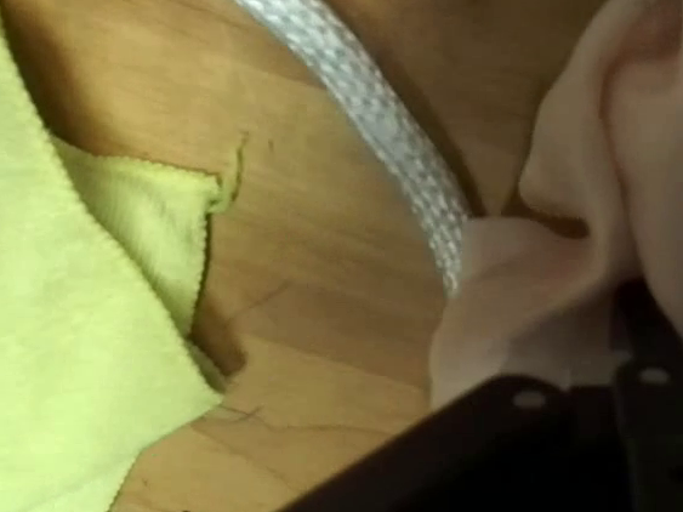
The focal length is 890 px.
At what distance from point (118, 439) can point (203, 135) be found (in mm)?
87

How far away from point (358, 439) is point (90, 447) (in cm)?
7.1

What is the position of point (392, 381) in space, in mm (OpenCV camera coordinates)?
(15, 35, 253)

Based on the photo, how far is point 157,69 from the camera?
0.729ft

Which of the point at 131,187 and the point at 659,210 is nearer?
the point at 659,210

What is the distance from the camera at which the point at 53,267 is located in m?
0.23

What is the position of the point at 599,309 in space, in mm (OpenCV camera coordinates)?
(49, 10, 164)

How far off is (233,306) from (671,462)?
169 millimetres

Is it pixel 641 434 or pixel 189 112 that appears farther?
pixel 189 112

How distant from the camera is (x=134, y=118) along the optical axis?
0.754 feet

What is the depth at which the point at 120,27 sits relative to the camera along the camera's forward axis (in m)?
0.22

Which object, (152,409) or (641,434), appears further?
(152,409)

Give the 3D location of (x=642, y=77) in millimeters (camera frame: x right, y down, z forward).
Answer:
(59, -35, 167)

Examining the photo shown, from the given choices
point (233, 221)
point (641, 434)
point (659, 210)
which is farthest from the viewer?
point (233, 221)

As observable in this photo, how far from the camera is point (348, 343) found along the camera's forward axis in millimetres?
249

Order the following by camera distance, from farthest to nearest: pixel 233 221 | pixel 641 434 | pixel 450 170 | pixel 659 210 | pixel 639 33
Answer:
pixel 233 221 → pixel 450 170 → pixel 639 33 → pixel 659 210 → pixel 641 434

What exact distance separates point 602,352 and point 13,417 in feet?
0.52

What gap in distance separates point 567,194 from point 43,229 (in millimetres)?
123

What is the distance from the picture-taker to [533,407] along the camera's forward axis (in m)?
0.12

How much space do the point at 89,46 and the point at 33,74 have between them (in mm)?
17

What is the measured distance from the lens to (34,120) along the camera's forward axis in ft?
0.71

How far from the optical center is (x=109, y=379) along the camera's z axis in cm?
24.5

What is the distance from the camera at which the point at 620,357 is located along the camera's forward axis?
0.14 m
